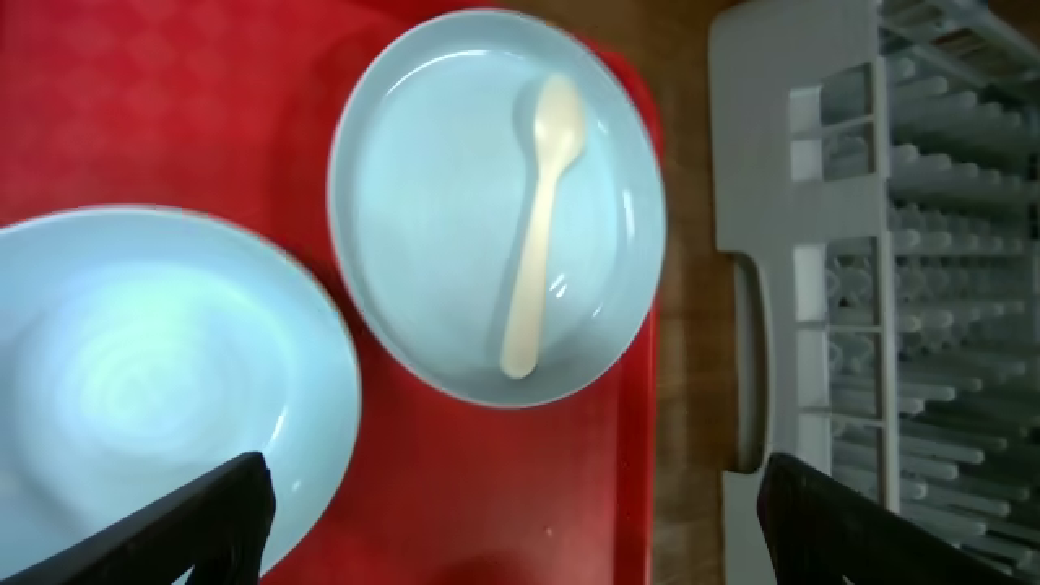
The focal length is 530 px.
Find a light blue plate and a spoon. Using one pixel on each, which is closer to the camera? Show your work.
Light blue plate: at (431, 163), depth ≈ 24.2 cm
Spoon: at (558, 112), depth ≈ 27.4 cm
Depths: 24.2 < 27.4
Closer: light blue plate
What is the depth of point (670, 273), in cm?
33.8
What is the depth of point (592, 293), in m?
0.29
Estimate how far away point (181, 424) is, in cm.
18.9
